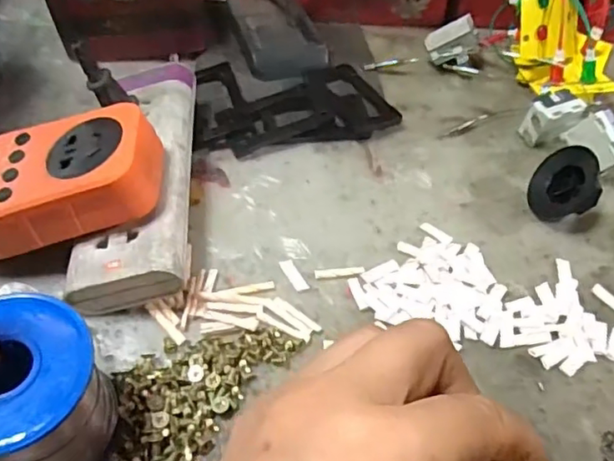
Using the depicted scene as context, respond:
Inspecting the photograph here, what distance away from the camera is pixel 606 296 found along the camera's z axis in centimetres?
33.0

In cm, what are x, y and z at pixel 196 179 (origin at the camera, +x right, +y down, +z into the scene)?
(-7.2, -3.3, 37.1)

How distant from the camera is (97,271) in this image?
287mm

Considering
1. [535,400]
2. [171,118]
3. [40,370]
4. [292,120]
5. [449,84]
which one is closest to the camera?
[40,370]

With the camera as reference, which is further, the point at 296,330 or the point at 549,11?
the point at 549,11

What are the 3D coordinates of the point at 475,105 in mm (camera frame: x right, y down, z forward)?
(129, -95, 437)

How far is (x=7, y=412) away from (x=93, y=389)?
41 mm

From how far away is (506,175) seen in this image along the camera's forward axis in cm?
39.2

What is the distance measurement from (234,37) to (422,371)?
367 mm

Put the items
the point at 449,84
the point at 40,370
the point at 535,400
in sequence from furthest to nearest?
1. the point at 449,84
2. the point at 535,400
3. the point at 40,370

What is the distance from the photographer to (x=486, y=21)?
46.4 centimetres

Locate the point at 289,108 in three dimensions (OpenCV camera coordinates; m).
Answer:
(-0.013, -0.086, 0.407)

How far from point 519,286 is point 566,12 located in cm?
24.0

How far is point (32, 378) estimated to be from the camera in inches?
8.53

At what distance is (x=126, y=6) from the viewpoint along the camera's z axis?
41.2 cm

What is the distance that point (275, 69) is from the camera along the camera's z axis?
1.441ft

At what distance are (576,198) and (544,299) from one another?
2.96 inches

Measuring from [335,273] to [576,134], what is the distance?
198 mm

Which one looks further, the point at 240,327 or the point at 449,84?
the point at 449,84

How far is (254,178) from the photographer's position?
0.376m

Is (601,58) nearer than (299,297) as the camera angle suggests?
No

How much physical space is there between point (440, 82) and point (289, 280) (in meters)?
0.226

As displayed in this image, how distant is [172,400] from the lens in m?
0.268
